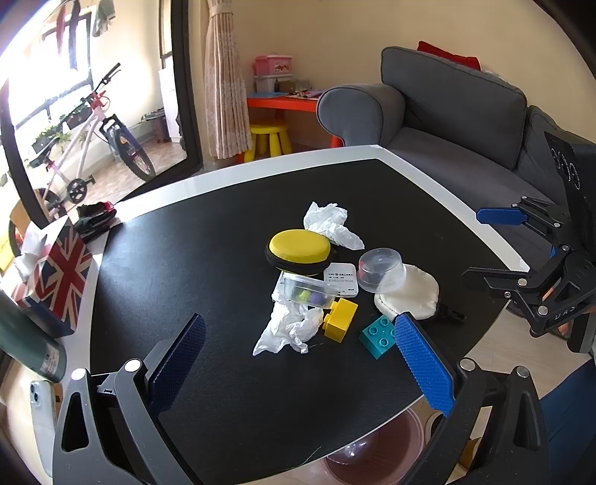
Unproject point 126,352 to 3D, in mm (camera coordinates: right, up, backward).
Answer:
(-201, -114, -188)

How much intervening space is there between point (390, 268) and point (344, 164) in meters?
0.340

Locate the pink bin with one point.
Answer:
[373,451]

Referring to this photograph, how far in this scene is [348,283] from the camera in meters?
0.257

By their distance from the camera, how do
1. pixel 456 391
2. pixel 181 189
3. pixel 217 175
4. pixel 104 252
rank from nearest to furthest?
pixel 456 391, pixel 104 252, pixel 181 189, pixel 217 175

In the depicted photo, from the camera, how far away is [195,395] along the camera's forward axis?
0.170 m

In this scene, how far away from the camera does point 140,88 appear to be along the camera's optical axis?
124.7 cm

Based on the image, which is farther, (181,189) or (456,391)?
(181,189)

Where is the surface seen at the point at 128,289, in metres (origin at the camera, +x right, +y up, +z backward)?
(-0.238, -0.050, -0.248)

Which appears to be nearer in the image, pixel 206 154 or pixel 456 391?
pixel 456 391

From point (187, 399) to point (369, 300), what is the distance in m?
0.221

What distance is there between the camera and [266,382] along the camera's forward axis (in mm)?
186

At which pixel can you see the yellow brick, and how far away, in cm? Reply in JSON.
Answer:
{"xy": [340, 320], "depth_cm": 20.0}

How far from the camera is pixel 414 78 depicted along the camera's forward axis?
0.739m

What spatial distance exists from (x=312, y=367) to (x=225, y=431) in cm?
10.4

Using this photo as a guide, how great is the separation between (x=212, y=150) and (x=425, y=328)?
1.431 metres

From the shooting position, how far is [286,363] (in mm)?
201

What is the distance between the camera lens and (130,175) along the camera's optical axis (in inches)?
55.11

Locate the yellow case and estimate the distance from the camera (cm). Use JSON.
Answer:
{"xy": [298, 248], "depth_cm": 25.0}

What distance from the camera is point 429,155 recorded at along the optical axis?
0.627 metres
